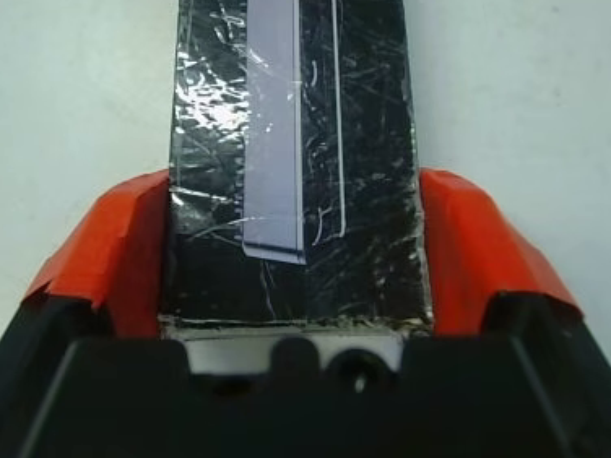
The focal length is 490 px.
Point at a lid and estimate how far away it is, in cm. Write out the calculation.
Position in the image: (294, 67)
Edge pixels: (175, 113), (412, 106)
Apparent span = sqrt((412 - 175)^2 + (113 - 106)^2) = 237 px
Physical span: about 5.6 cm
Distance = focal length * physical span / apparent span = 490 * 5.6 / 237 = 11.6 cm
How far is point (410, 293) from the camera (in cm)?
10.4
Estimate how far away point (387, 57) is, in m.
0.12
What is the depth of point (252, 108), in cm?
11.6
